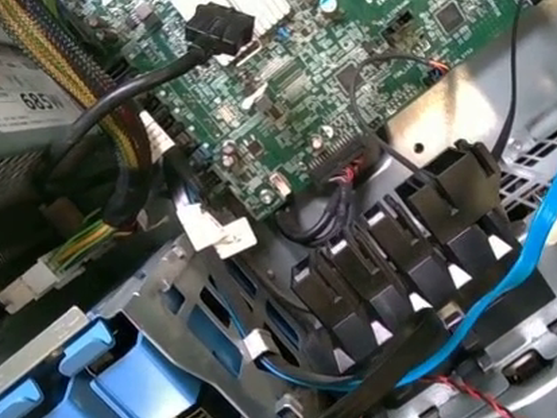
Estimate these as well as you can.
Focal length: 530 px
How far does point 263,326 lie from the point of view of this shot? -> Point 263,326 has a depth from the camera of 0.238 m.
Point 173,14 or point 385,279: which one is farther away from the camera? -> Comparing point 173,14 with point 385,279, the object at greater depth is point 173,14.
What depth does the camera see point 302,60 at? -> From where the picture was taken, point 302,60 is about 0.280 m away.
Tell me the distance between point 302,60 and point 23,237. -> The actual distance between point 302,60 and point 23,237 is close to 0.159 m.
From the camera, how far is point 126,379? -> In camera coordinates, point 126,379 has a depth of 0.167 m.
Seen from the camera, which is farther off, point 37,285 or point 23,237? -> From the camera's viewpoint, the farther of point 37,285 and point 23,237 is point 23,237.
